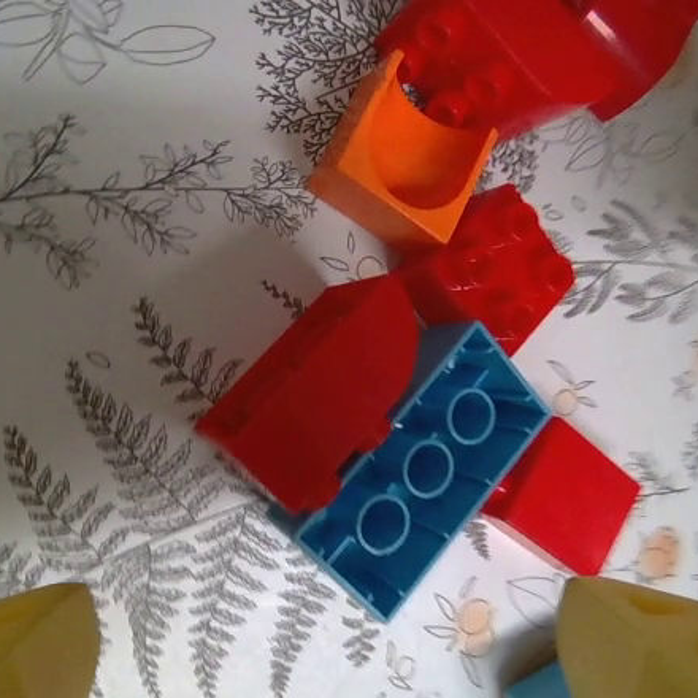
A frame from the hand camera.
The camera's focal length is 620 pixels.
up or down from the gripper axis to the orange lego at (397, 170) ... Up.
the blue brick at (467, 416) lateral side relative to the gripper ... Right.
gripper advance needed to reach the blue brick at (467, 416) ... 5.9 cm.
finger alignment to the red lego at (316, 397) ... 0.2 cm left, then 1.8 cm up.
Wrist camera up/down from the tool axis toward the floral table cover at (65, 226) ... Up.
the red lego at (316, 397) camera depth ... 11.8 cm.
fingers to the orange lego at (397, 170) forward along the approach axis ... 8.4 cm.
